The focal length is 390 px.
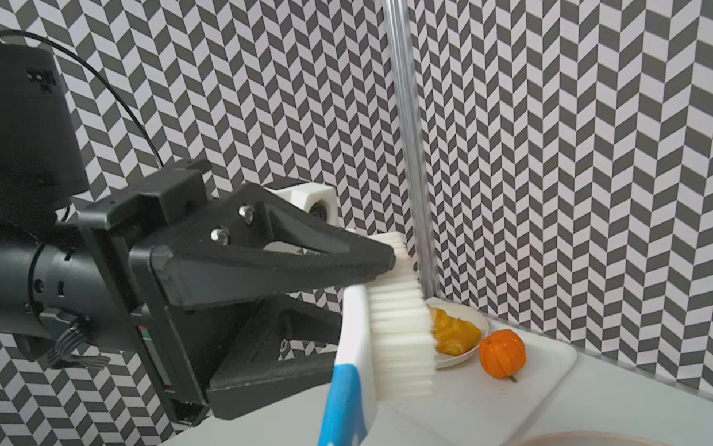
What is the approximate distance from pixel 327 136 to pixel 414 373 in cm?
65.3

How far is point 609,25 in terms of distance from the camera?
51.6 cm

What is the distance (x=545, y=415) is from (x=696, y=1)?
0.45 metres

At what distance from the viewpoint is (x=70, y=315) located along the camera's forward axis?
0.15m

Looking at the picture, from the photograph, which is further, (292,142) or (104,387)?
(292,142)

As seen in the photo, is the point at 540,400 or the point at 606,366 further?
the point at 606,366

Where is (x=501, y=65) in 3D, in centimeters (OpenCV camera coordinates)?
(21.2, -21.2, 63.8)

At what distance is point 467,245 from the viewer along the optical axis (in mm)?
779

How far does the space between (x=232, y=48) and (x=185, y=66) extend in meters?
0.08

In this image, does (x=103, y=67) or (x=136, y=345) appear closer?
(x=136, y=345)

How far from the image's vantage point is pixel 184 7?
22.87 inches

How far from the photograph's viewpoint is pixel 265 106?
0.67m

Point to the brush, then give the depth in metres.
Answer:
(337,404), 0.095 metres

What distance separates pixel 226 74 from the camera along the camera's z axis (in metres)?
0.63

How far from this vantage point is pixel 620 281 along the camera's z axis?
1.863 feet

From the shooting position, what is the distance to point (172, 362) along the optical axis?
0.446 ft

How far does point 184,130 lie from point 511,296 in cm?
61.7

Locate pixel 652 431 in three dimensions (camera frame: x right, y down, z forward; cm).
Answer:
(35.2, 23.5, 46.5)
